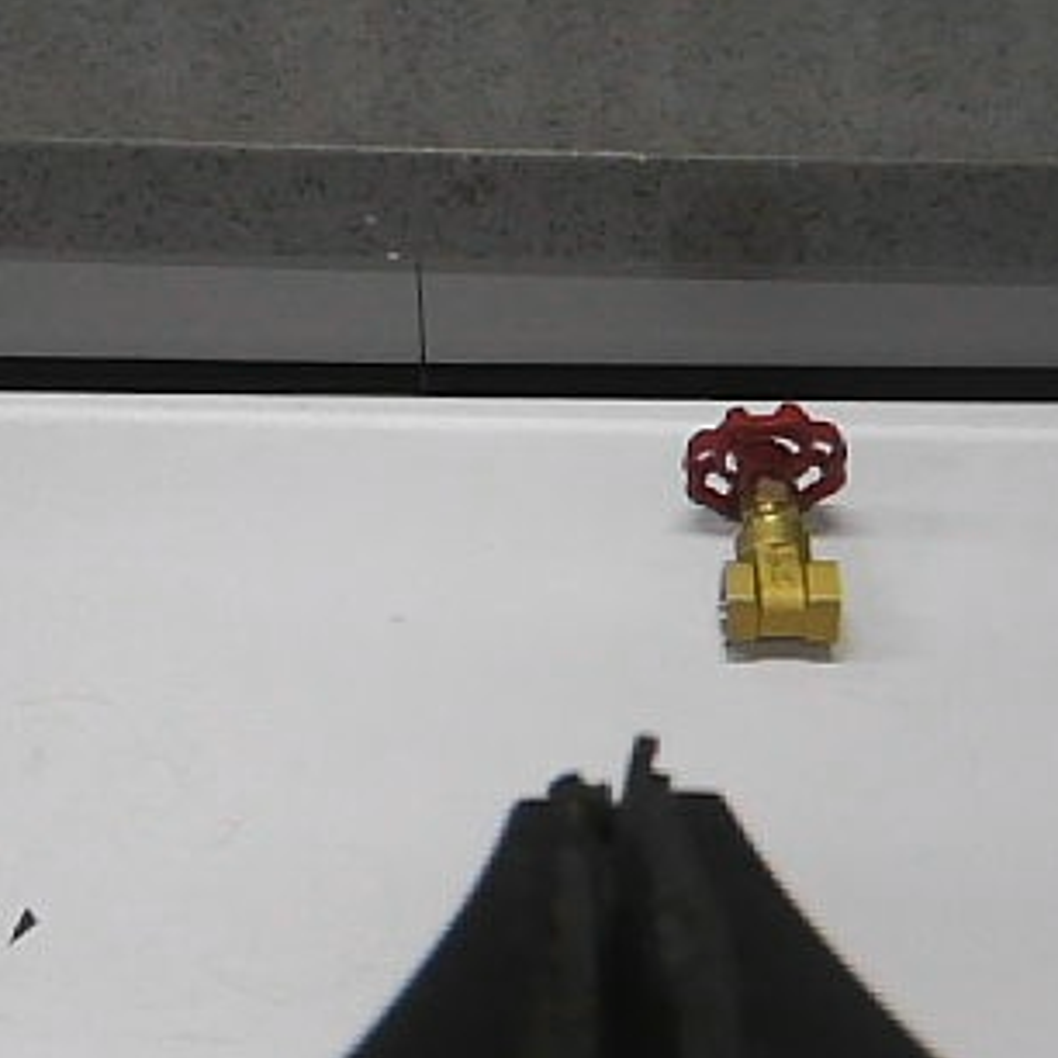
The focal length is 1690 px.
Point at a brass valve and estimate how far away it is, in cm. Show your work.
Pixel: (755, 471)
Edge pixels: (765, 416), (765, 641)
Span in the image = 641 − 416 = 225 px
True span ≈ 7.1 cm
Depth = focal length × true span / span in the image = 1690 × 7.1 / 225 = 53.3 cm
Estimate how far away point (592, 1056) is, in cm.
8.4
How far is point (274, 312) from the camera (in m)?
0.582
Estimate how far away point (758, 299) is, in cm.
58.0
